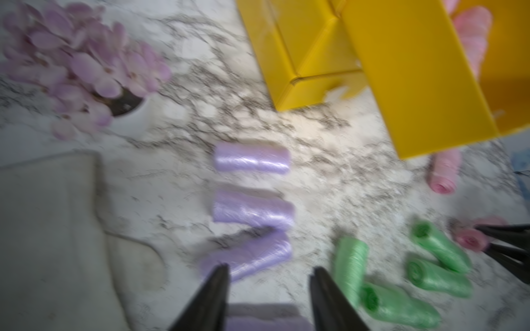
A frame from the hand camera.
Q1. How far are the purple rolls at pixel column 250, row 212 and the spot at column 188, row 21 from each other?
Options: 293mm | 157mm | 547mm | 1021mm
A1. 293mm

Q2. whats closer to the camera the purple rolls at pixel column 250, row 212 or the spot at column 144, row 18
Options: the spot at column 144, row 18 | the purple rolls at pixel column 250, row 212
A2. the purple rolls at pixel column 250, row 212

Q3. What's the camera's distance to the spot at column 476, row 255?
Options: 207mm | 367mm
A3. 367mm

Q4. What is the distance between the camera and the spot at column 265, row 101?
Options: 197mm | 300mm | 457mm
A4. 300mm

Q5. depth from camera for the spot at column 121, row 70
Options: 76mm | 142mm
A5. 142mm

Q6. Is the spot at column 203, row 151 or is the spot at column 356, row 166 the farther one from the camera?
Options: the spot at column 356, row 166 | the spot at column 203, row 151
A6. the spot at column 356, row 166

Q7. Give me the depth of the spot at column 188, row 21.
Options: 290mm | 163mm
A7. 290mm

